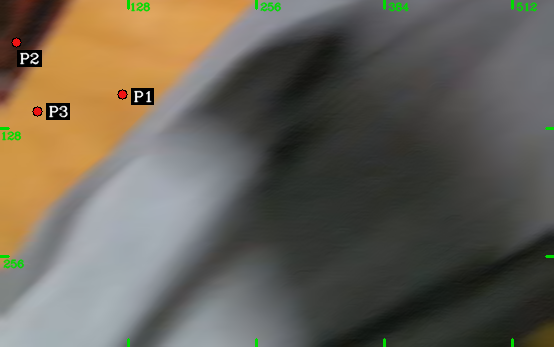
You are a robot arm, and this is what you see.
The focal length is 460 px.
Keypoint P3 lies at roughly 45.7 cm from the camera.
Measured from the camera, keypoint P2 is 56.2 cm away.
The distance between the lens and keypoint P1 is 40.2 cm.
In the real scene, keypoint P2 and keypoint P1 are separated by 26.1 cm, point to point.
